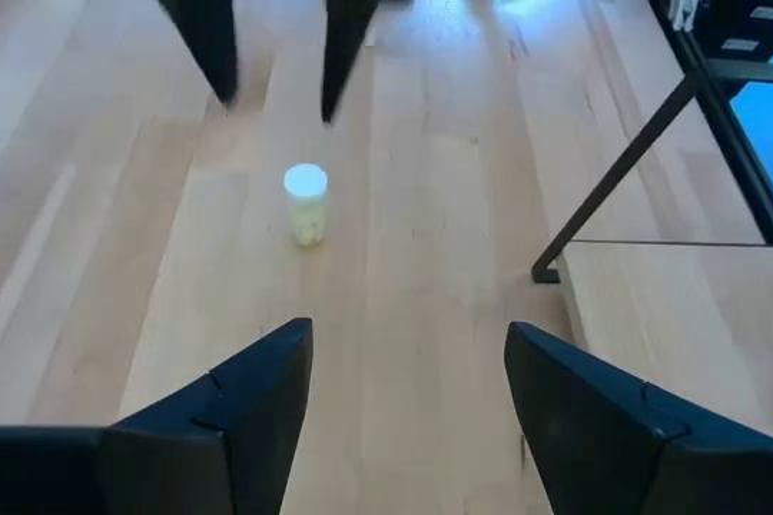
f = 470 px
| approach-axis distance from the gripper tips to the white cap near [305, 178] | 19.3 cm |
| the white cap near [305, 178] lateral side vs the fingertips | Left |
